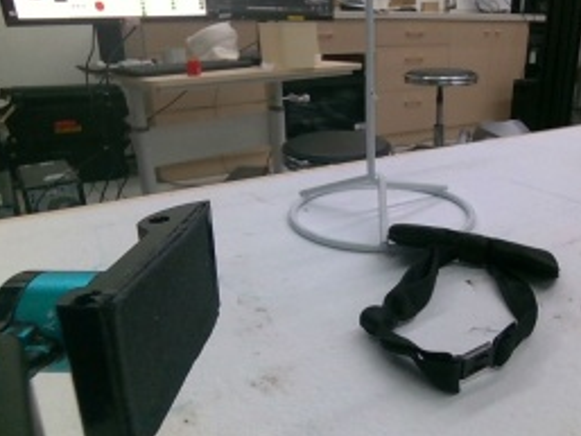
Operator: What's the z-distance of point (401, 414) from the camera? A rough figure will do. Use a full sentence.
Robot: Point (401, 414) is at a depth of 18 centimeters.
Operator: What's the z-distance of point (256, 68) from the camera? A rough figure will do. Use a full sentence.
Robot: Point (256, 68) is at a depth of 160 centimeters.
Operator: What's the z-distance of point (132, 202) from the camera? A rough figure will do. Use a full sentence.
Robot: Point (132, 202) is at a depth of 42 centimeters.
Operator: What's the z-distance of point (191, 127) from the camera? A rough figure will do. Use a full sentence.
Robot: Point (191, 127) is at a depth of 193 centimeters.
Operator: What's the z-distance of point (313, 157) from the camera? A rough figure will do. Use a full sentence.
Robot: Point (313, 157) is at a depth of 129 centimeters.
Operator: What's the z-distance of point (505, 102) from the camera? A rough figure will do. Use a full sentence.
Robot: Point (505, 102) is at a depth of 330 centimeters.
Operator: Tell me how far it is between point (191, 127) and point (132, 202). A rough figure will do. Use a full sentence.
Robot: The direct distance between point (191, 127) and point (132, 202) works out to 156 centimeters.
